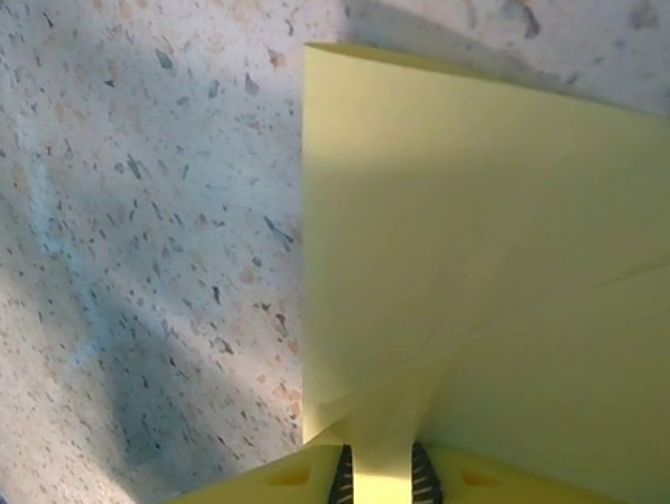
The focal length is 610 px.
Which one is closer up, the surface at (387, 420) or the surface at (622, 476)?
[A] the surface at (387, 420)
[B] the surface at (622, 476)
[B]
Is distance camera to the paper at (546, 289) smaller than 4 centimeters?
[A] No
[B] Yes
[A]
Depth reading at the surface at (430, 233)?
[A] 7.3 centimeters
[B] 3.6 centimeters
[A]
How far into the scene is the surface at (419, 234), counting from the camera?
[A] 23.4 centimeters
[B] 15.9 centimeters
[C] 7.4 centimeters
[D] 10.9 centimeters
[C]
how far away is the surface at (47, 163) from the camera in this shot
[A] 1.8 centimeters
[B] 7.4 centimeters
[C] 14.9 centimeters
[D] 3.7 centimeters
[C]
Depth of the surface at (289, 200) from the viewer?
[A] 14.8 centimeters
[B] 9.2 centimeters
[B]
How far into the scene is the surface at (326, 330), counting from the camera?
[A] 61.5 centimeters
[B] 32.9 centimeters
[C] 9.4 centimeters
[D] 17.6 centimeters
[C]
